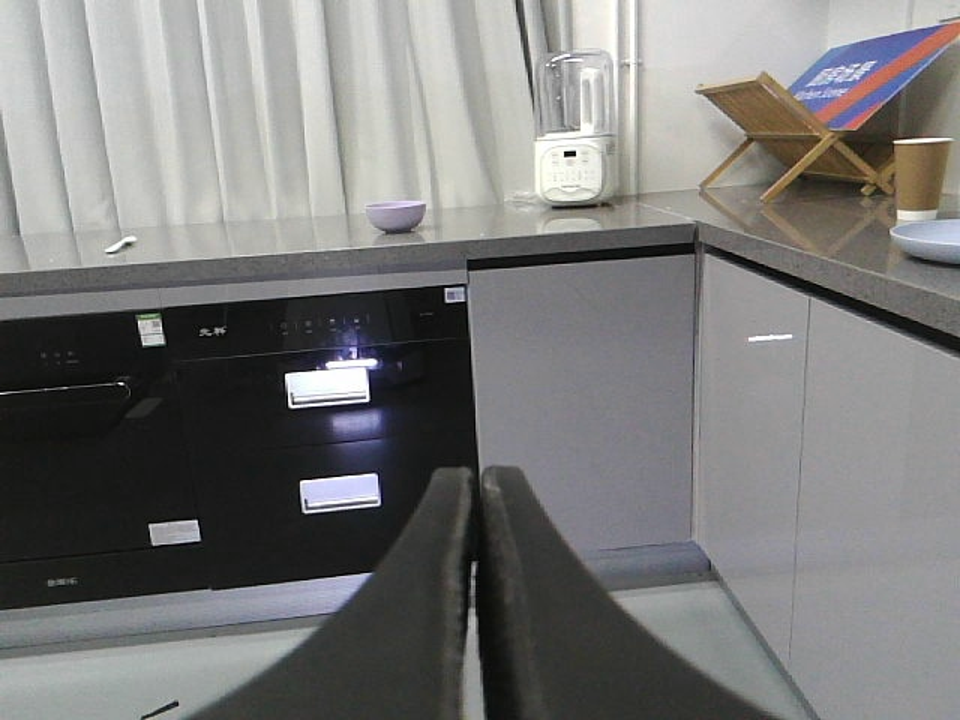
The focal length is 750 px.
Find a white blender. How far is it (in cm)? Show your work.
Location: (575, 149)
Edges: (576, 50), (576, 204)
Size in pixels = 204 − 50 = 154 px
True size ≈ 36.5 cm
Depth = focal length × true size / size in pixels = 750 × 36.5 / 154 = 177.8 cm
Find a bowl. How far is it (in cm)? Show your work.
Location: (395, 216)
Edges: (368, 216), (422, 216)
Size in pixels = 422 − 368 = 54 px
True size ≈ 11.2 cm
Depth = focal length × true size / size in pixels = 750 × 11.2 / 54 = 155.6 cm
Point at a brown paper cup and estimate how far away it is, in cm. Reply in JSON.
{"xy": [918, 156], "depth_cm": 120.7}
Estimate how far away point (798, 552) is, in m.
1.170
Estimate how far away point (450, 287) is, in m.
1.474
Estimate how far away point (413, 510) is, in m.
1.608
